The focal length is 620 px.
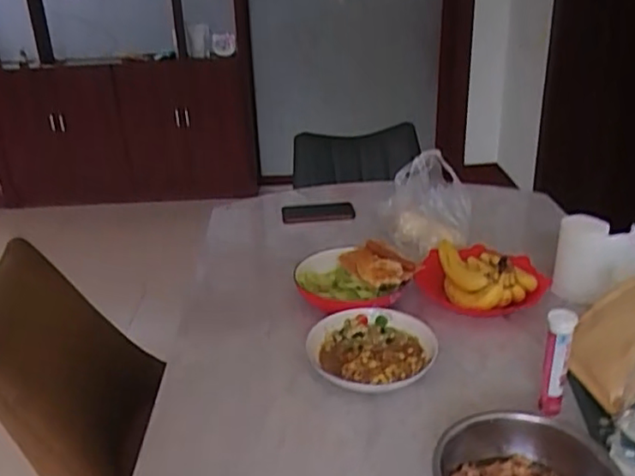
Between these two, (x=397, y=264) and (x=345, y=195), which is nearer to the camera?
(x=397, y=264)

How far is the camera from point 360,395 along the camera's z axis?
85.7 centimetres

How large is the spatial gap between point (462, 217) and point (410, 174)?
0.450 feet

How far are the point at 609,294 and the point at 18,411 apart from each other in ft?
2.81

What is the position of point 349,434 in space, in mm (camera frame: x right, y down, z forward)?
(41, 251, 797)

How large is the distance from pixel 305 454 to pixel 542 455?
0.28 metres

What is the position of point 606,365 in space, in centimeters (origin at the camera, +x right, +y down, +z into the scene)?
(37.7, 16.7, 81.6)

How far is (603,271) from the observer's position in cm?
101.4

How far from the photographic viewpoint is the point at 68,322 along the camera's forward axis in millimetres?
1048

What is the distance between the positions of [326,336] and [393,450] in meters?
0.24

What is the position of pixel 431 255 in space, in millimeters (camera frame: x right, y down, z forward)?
(209, 32, 1145)

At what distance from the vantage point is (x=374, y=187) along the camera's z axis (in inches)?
60.05

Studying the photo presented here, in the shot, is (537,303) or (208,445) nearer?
(208,445)

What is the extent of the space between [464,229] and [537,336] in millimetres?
297

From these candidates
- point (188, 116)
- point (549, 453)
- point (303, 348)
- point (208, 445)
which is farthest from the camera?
point (188, 116)

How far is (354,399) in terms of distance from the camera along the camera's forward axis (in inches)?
33.64

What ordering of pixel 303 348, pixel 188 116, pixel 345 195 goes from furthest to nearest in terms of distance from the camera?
pixel 188 116 > pixel 345 195 > pixel 303 348

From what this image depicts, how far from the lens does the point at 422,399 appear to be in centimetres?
87.3

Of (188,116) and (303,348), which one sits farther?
(188,116)

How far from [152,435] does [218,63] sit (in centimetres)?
217.4

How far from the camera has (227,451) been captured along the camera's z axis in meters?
0.81

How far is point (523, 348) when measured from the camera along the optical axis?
0.94 meters

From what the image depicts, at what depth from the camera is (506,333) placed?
3.281 ft
